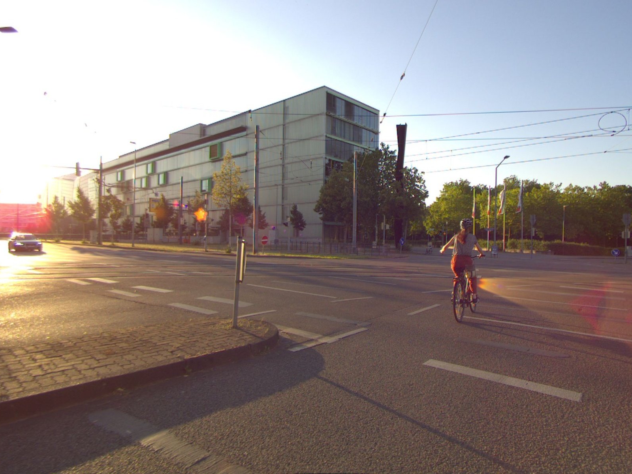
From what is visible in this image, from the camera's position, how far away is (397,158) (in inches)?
2281

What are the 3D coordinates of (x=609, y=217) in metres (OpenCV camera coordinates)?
(56.48, -3.56, 72.42)

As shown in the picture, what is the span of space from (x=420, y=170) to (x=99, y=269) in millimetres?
40802

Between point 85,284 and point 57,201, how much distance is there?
2400 inches

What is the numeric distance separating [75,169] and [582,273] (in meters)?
27.5

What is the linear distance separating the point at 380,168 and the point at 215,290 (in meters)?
55.0

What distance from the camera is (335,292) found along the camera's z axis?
8.51m

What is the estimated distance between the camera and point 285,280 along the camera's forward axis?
1034 cm

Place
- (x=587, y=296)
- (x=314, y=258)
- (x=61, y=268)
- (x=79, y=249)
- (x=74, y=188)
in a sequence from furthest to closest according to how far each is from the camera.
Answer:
(x=74, y=188) → (x=79, y=249) → (x=314, y=258) → (x=61, y=268) → (x=587, y=296)

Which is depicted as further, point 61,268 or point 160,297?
point 61,268

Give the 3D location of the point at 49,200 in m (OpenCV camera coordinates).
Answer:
(-39.42, -5.20, 59.56)

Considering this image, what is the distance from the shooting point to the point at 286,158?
72.1 metres

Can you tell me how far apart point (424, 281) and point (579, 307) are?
3.97 meters

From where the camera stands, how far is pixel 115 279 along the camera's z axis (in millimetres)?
10760

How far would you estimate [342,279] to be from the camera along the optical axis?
10.9m

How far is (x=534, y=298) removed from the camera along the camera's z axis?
7.88 m

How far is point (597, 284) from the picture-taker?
387 inches

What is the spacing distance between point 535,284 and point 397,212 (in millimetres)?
48589

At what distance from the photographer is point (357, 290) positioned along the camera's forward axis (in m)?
8.78

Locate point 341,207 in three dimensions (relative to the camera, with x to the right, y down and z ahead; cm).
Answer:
(354, -404, 5450)

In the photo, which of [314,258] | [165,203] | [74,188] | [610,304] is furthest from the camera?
[165,203]

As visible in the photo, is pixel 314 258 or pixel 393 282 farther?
pixel 314 258

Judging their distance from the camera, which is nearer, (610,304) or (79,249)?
(610,304)
